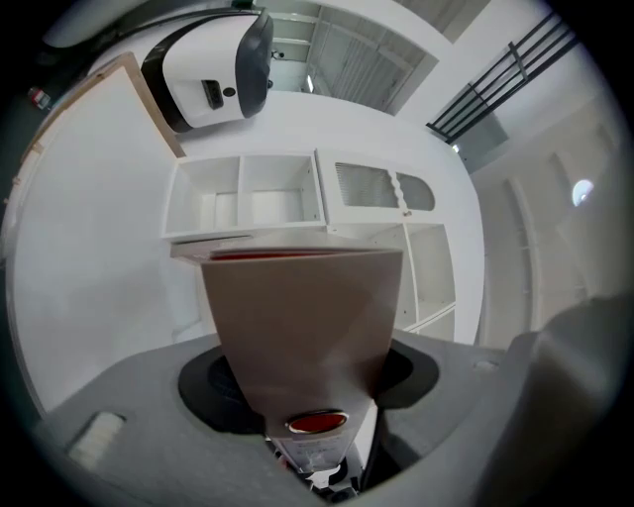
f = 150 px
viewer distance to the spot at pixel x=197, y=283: 52.4 centimeters
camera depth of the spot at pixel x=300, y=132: 81.8 centimeters
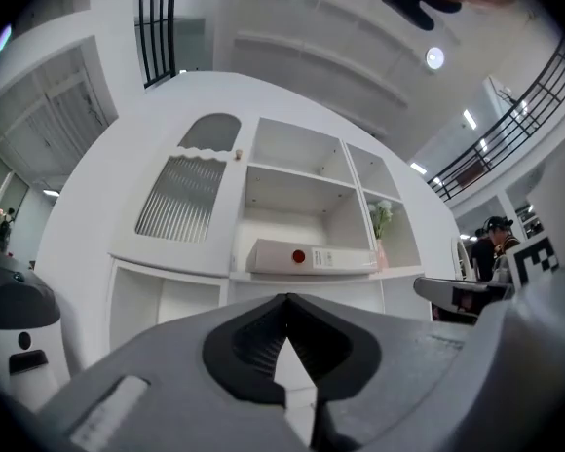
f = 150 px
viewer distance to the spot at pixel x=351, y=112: 365.4 centimeters
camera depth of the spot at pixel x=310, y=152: 72.3 centimeters
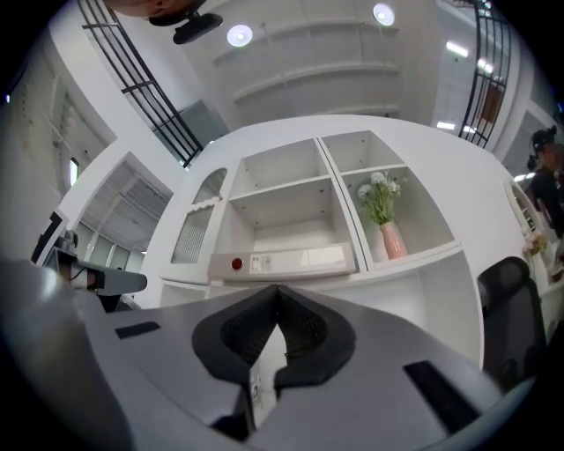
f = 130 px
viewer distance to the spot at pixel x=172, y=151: 175.0 centimeters
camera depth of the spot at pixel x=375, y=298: 39.3 centimeters
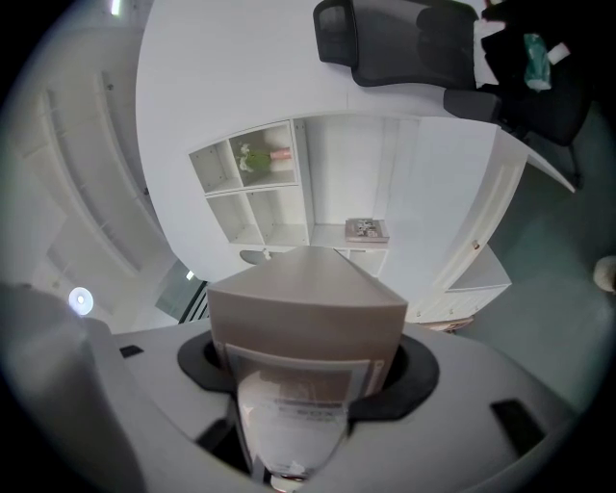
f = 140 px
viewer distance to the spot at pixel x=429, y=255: 46.2 centimeters
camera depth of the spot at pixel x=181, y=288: 306.0 centimeters
